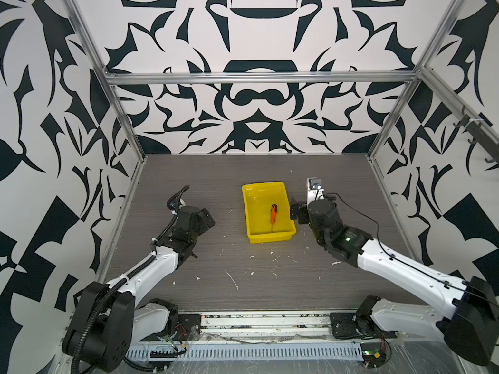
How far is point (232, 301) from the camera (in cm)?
81.0
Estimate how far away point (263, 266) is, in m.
0.880
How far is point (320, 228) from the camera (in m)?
0.607
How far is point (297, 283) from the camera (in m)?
0.838
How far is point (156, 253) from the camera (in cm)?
57.8
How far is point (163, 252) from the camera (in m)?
0.588
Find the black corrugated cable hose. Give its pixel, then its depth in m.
(152, 253), 0.579 m
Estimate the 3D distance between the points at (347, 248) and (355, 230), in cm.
6.0
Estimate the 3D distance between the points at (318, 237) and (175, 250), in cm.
36.1
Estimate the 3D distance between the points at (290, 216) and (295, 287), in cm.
26.8
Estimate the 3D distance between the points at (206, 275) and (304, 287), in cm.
34.0
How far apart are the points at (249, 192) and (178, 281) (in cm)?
44.9
